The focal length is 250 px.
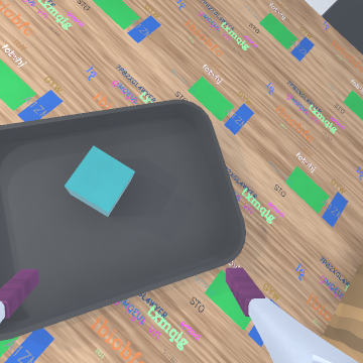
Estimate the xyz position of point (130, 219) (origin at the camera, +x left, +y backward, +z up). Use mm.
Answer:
(56, -257, -40)

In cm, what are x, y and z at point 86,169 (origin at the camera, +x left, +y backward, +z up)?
(8.6, -21.0, 1.0)

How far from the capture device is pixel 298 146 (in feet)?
1.152

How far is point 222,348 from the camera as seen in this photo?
10.28 inches

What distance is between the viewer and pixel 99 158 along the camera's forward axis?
0.216 m

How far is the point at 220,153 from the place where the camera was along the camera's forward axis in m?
0.271

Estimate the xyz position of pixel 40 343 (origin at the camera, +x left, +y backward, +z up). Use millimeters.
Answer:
(130, -210, -148)

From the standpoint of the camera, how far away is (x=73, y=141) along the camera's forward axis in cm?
25.5

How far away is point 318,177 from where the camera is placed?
34.9cm

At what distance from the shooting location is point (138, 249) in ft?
0.829

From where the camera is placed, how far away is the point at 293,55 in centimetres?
38.7

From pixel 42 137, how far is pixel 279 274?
1.010 ft

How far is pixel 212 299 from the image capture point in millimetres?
269
